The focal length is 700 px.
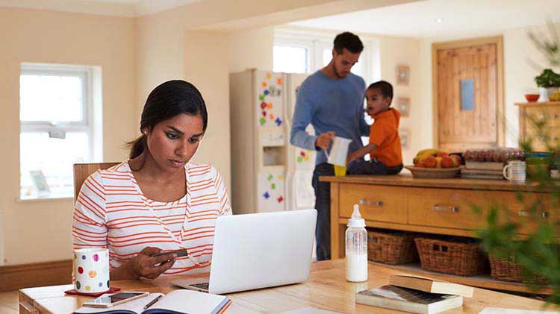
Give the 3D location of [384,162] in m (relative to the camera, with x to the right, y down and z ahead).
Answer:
(0.60, 0.03, 4.01)

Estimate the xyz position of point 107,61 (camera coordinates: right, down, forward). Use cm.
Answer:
(-150, -83, 609)

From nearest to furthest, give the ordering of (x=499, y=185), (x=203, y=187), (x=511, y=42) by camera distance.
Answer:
(x=203, y=187)
(x=499, y=185)
(x=511, y=42)

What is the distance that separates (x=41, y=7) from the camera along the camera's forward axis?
567 centimetres

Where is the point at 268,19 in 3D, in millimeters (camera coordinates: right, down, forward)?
(-84, -996, 5059)

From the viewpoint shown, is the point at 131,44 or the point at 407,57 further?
the point at 407,57

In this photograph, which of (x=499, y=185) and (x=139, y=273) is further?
(x=499, y=185)

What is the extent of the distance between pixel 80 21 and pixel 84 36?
0.13 meters

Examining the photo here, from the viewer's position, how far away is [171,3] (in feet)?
18.8

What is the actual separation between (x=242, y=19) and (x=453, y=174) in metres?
2.19

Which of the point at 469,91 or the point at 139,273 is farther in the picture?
the point at 469,91

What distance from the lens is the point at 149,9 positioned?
5973mm

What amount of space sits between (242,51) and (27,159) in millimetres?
2177

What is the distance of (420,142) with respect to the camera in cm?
892

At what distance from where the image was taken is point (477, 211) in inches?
19.4

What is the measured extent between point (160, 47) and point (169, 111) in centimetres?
390

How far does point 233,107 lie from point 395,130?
8.60 feet

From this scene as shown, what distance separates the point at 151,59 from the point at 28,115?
1126 millimetres

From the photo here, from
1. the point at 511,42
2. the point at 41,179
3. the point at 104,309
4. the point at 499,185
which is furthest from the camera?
the point at 511,42

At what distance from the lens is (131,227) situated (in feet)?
7.02

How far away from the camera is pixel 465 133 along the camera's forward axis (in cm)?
870

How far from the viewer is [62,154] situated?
6035 millimetres

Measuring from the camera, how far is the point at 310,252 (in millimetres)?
1960
